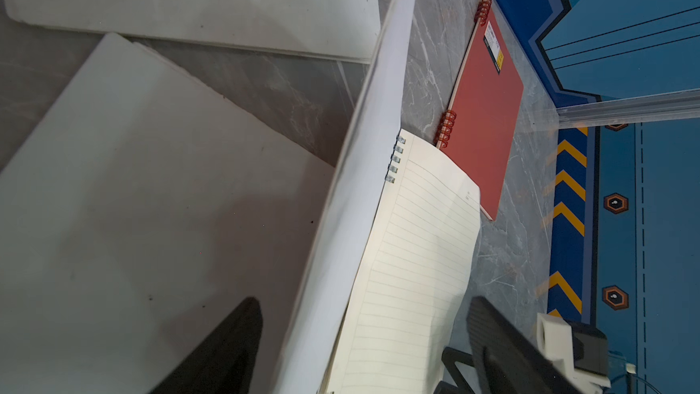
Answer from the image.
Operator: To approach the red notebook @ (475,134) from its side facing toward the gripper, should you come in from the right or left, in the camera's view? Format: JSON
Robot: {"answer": "left"}
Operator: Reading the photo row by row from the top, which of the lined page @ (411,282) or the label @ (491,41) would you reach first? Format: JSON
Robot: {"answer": "the label"}
